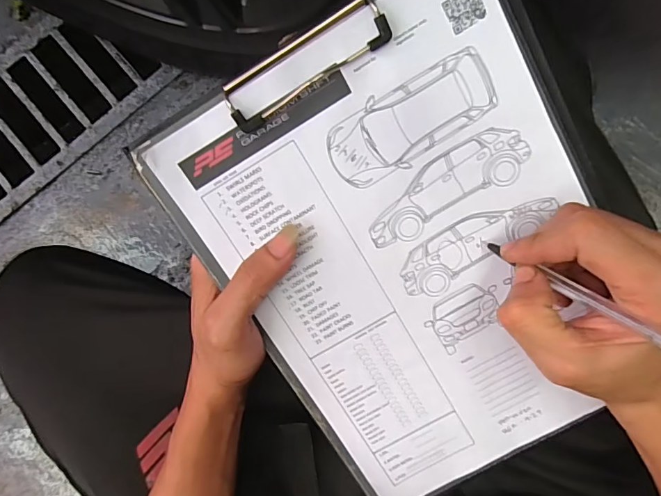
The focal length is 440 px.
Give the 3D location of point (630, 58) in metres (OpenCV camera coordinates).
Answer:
(0.455, -0.289, 0.687)

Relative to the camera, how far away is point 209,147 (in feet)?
0.828

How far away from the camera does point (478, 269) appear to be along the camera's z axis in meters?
0.281

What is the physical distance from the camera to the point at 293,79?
246mm

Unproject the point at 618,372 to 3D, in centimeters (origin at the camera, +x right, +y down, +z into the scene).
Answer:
(14.3, 6.2, 22.4)

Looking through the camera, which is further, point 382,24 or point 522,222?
point 522,222

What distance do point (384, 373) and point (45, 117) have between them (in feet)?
2.182

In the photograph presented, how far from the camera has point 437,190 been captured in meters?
0.267

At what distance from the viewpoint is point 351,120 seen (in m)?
0.255

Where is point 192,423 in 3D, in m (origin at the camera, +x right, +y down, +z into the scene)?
(-0.094, 0.120, 0.294)

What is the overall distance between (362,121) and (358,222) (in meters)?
0.059

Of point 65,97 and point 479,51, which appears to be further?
point 65,97

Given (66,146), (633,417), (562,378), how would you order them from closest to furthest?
1. (562,378)
2. (633,417)
3. (66,146)

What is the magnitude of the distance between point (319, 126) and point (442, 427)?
21.8 centimetres

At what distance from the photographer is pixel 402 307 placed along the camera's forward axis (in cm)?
28.4

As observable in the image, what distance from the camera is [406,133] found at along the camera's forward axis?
257 mm

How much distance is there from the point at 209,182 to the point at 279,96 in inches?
2.55

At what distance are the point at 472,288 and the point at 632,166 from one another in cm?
56.4

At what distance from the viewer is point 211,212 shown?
26.1cm

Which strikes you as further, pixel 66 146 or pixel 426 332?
pixel 66 146

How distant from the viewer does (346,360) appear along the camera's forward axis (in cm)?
29.0

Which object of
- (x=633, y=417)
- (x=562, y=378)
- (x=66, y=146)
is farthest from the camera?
(x=66, y=146)

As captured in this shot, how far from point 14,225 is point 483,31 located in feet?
2.320
